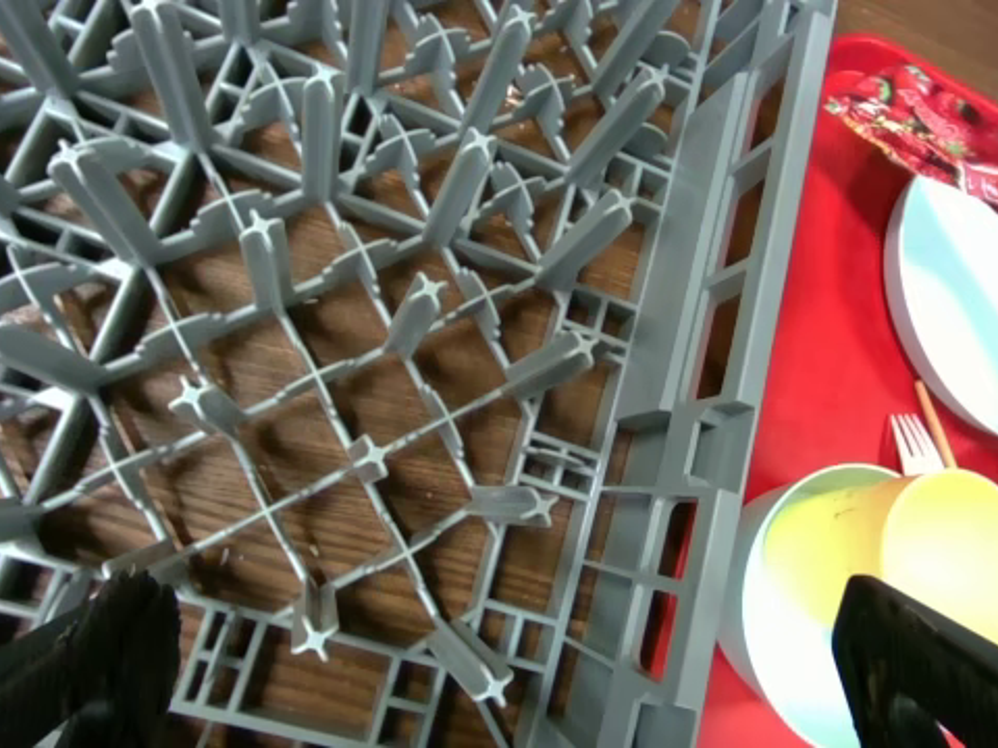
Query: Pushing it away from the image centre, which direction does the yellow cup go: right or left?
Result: Right
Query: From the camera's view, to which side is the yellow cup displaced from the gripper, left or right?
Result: Right
